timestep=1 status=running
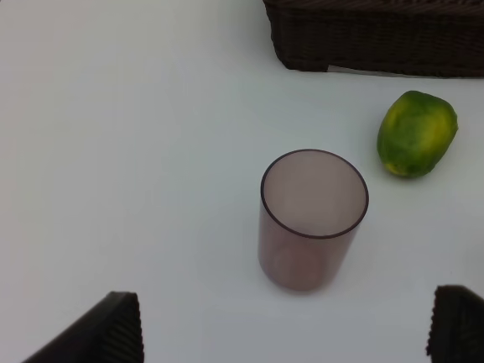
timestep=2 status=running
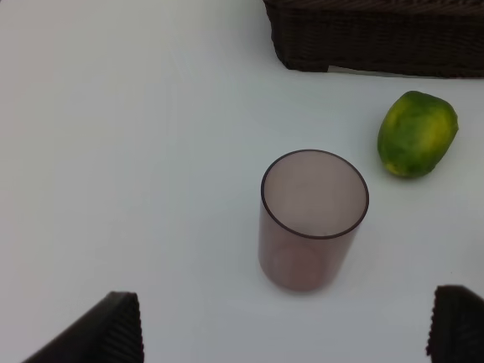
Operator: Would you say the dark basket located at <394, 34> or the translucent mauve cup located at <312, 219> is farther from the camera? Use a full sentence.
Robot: Looking at the dark basket located at <394, 34> and the translucent mauve cup located at <312, 219>, the one further back is the dark basket.
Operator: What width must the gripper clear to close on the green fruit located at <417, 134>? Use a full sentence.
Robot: The span of the green fruit located at <417, 134> from edge to edge is 2.4 inches.
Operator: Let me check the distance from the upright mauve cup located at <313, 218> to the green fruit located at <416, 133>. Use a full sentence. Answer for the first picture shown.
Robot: As the crow flies, the upright mauve cup located at <313, 218> to the green fruit located at <416, 133> is 4.8 inches.
